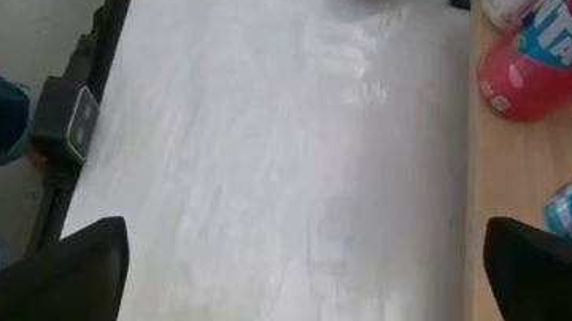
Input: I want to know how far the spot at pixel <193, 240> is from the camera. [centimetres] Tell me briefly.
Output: The range from the camera to the spot at pixel <193, 240> is 36.3 cm.
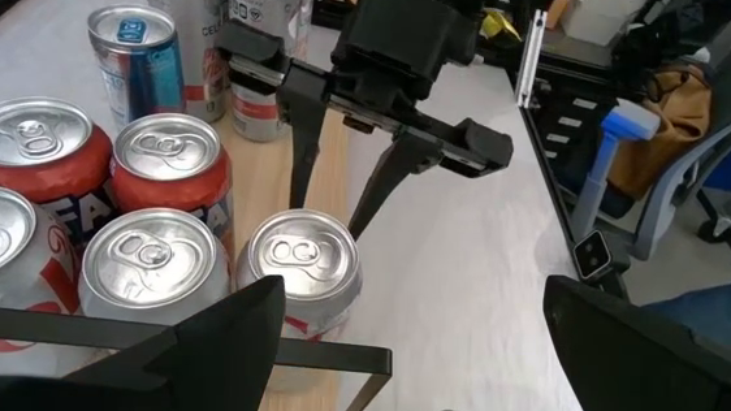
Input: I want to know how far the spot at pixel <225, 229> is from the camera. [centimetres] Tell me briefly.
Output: The range from the camera to the spot at pixel <225, 229> is 27.0 cm.
